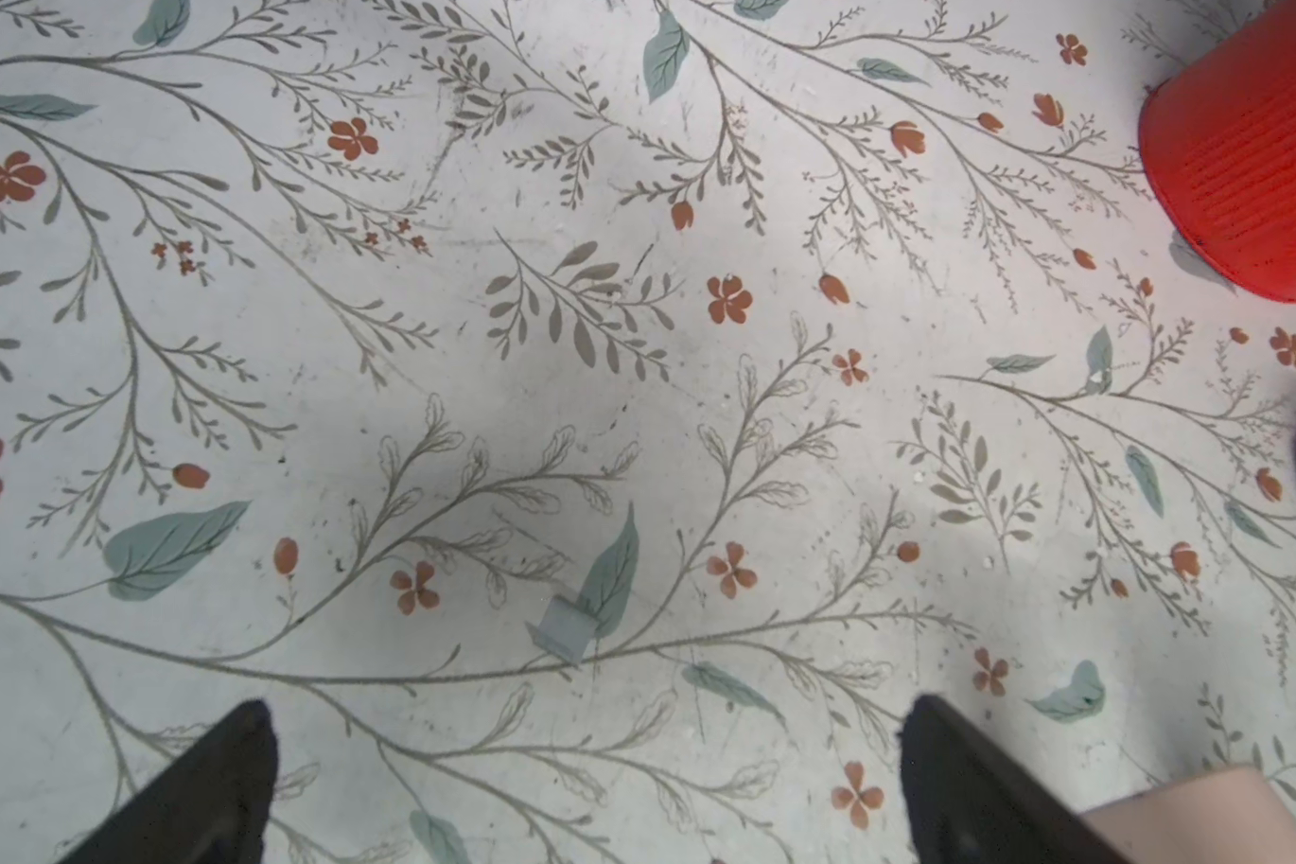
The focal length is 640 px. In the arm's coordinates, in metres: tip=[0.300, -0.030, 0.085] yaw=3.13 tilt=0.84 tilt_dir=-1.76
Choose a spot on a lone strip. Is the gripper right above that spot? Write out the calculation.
Lone strip: pixel (569, 627)
Spot straight below the gripper: (525, 693)
Error right in the picture ≈ 0.011 m
Error up in the picture ≈ 0.014 m
Picture right, in the arm's axes = (cos(yaw), sin(yaw)) = (cos(3.13), sin(3.13)) = (-1.000, 0.012)
Picture up, in the arm's axes = (-sin(yaw), cos(yaw)) = (-0.012, -1.000)
Move = error right × picture right + error up × picture up = 0.011 × (-1.000, 0.012) + 0.014 × (-0.012, -1.000) = (-0.011, -0.014) m
New position = tip + move = (0.300, -0.030) + (-0.011, -0.014) = (0.289, -0.044) m
Length of the move = √((-0.011)² + (-0.014)²) = 0.018 m
Lined up (within 0.02 m)? 0.018 < 0.02, so yes
